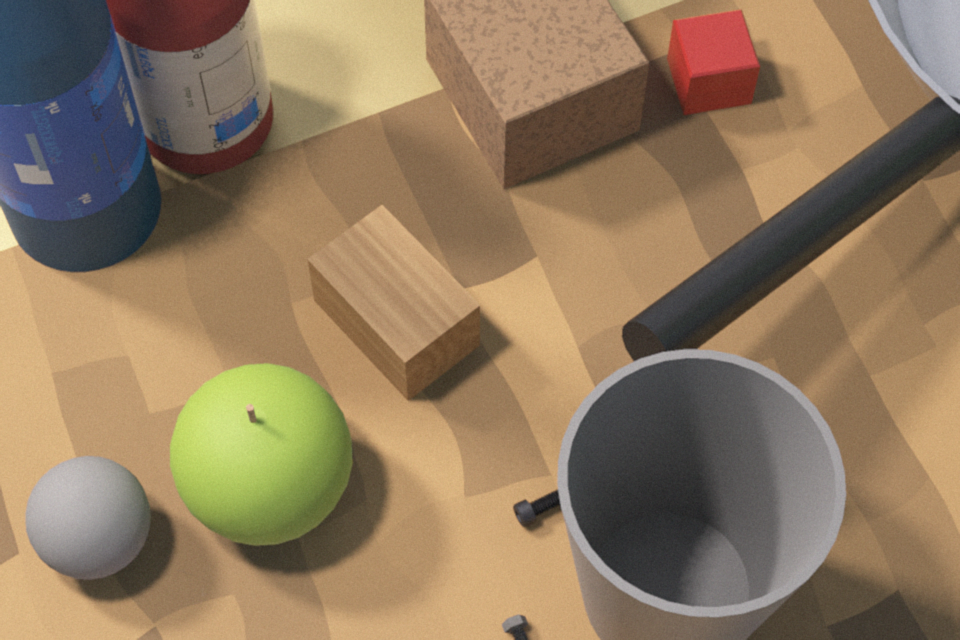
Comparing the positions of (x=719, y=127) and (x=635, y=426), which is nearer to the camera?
(x=635, y=426)

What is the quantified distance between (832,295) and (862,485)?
0.258 feet

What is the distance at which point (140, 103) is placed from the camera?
705 mm

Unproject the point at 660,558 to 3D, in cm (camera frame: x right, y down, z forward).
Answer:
(6.4, 8.5, 66.1)

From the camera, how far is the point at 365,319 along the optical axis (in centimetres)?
67.2

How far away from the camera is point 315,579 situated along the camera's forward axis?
2.169 ft

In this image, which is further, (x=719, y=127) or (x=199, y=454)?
(x=719, y=127)

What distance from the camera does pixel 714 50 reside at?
73.2 cm

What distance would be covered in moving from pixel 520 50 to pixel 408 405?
14.2 cm

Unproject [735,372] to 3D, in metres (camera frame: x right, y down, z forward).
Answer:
(0.081, 0.017, 0.588)

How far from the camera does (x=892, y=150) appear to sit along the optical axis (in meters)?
0.68

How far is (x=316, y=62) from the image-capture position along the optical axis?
2.515ft

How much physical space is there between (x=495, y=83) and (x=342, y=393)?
130 millimetres

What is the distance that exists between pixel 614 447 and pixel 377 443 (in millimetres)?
109

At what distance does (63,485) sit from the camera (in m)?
0.63

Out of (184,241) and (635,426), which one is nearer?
(635,426)

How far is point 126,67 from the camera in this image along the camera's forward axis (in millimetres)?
687

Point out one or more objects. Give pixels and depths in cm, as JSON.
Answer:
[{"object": "box", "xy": [536, 78], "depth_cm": 70.1}, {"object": "cup", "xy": [696, 496], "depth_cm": 65.6}]
